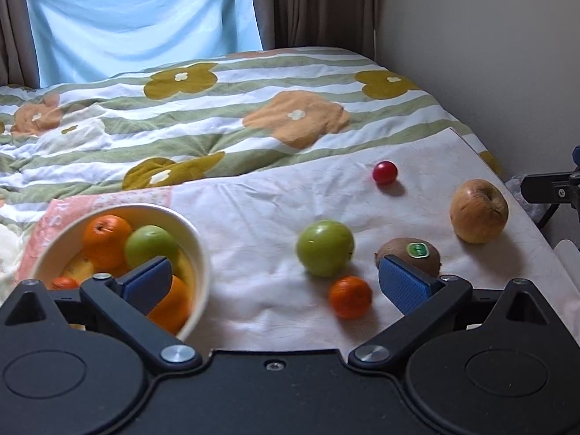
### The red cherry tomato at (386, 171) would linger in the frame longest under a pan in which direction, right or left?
Right.

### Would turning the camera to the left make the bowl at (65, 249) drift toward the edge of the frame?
No.

